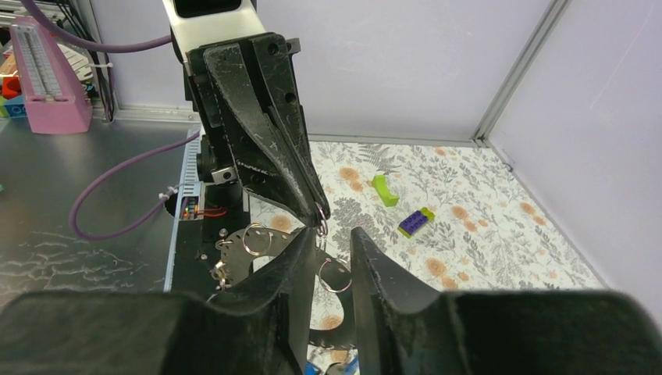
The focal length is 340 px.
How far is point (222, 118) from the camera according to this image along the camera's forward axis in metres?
0.22

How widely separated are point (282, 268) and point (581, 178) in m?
0.90

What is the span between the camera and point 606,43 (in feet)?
2.34

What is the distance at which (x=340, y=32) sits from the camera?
0.77m

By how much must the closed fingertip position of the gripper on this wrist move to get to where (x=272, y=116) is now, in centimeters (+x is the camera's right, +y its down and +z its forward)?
(-3.8, -6.5, 6.3)

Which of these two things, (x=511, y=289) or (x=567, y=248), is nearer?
(x=511, y=289)

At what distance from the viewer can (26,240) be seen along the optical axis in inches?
20.15

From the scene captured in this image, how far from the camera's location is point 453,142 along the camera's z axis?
1014 mm

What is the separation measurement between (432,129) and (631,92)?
46.7 cm

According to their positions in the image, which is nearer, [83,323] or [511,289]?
[83,323]

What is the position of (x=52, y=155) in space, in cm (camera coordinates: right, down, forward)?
(-54.0, -7.0, 64.0)

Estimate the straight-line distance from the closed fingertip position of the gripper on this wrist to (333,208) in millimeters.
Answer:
543

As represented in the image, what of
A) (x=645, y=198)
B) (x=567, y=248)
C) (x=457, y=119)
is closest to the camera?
(x=645, y=198)

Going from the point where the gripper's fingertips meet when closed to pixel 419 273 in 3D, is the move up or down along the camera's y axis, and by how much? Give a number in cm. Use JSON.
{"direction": "down", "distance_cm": 13.2}

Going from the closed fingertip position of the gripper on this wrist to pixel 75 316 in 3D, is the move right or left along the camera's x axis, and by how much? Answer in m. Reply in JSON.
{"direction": "left", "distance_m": 0.024}

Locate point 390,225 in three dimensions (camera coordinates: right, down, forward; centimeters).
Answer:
(11.5, 6.9, 69.1)

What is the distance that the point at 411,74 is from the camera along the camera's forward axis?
0.88 metres

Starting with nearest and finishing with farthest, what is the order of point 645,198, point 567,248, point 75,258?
point 75,258, point 645,198, point 567,248

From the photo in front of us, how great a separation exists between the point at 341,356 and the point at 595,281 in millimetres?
580

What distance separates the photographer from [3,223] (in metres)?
0.52

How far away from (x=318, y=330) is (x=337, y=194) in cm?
29.9

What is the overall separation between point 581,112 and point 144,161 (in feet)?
3.17

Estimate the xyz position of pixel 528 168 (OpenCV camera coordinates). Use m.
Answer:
(0.534, -0.063, 0.920)

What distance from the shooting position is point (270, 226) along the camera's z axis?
2.064 feet

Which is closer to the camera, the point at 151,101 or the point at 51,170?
the point at 51,170

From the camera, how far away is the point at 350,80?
859mm

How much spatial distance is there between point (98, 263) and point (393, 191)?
1.871ft
